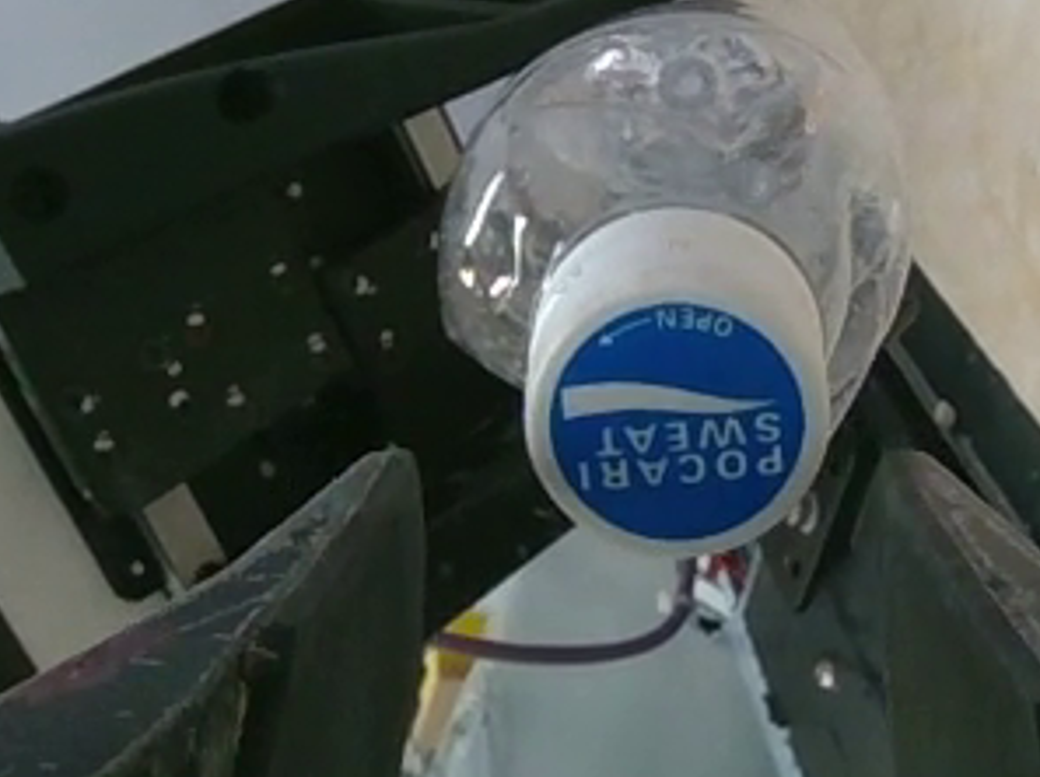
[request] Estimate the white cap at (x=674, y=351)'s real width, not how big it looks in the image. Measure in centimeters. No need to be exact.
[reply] 3 cm
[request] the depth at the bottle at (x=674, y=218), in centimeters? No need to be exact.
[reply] 15 cm
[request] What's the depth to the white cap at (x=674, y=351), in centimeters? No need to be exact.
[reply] 14 cm
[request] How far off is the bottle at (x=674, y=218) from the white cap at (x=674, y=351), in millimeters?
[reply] 17 mm
